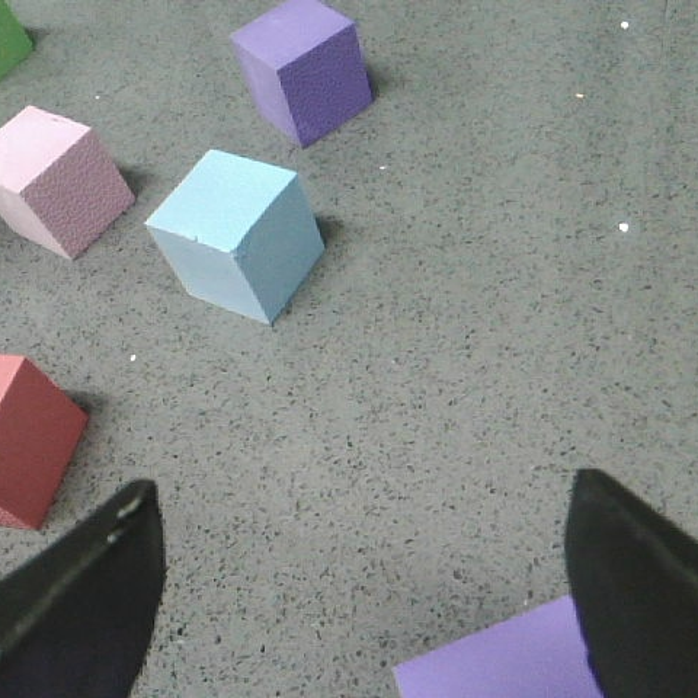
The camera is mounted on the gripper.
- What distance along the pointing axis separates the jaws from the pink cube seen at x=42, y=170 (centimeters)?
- Approx. 31.7 centimeters.
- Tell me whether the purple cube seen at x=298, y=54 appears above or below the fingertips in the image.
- The purple cube seen at x=298, y=54 appears above the fingertips in the image.
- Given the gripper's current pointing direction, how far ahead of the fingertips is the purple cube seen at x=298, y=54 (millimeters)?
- It's 363 millimeters.
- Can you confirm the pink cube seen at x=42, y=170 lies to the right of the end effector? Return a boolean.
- false
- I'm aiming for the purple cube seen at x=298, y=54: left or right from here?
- My answer: left.
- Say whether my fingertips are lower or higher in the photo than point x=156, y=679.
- In the photo, the fingertips appear higher than point x=156, y=679.
